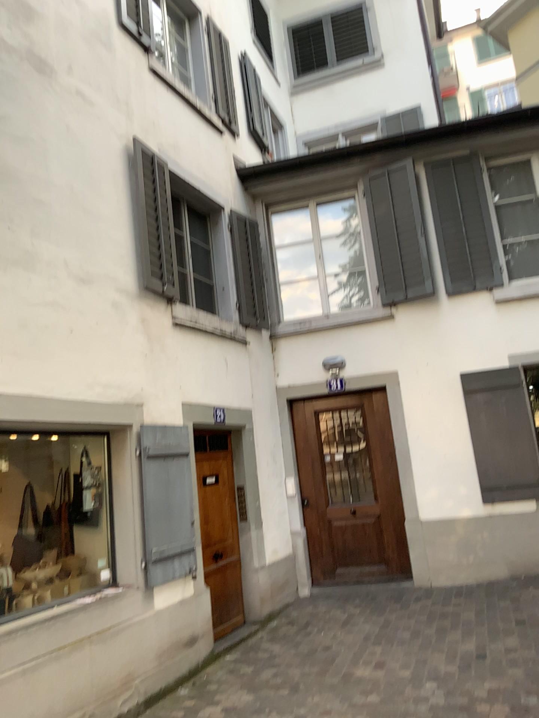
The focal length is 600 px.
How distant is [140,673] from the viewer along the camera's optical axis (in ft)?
13.9

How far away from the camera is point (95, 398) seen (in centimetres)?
429

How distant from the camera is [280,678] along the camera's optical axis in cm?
431

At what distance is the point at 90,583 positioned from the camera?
169 inches

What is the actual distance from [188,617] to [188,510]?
2.78 feet

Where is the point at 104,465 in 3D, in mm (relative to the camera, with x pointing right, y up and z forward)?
(-1292, -842, 4645)

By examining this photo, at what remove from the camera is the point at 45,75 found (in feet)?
14.3

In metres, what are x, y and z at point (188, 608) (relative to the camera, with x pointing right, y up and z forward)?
(-0.67, -2.04, 4.86)

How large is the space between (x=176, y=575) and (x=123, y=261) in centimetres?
257

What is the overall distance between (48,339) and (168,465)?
145 centimetres

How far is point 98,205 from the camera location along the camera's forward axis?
4754 millimetres

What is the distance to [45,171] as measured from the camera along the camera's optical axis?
4.25 metres

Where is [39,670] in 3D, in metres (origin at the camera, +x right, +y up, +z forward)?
(-1.33, -1.81, 3.45)

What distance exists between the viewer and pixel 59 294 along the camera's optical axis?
4.16 metres

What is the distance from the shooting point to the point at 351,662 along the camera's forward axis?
4.45m
